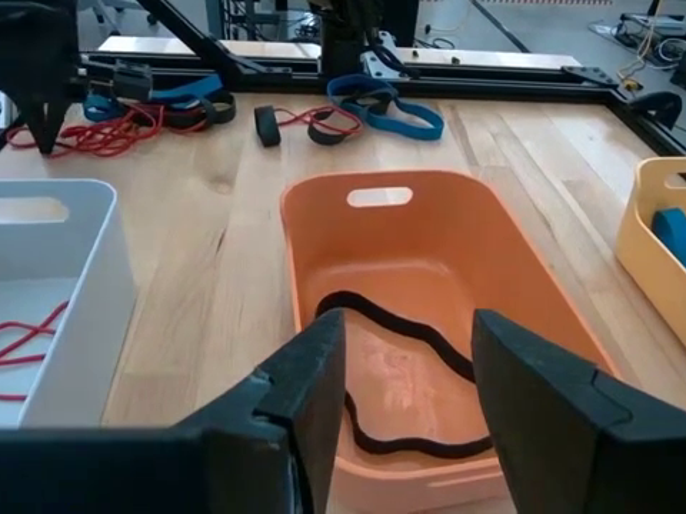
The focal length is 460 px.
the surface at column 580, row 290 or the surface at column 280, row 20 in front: the surface at column 580, row 290
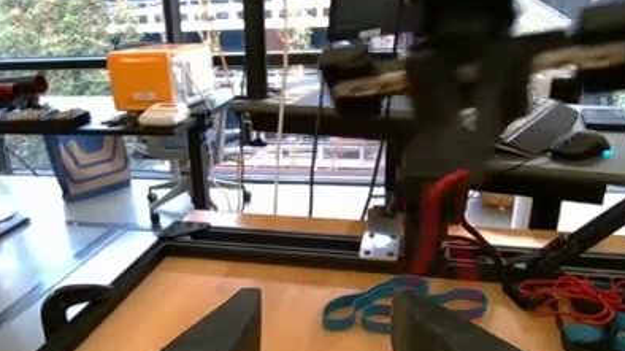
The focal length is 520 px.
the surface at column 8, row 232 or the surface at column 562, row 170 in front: the surface at column 562, row 170
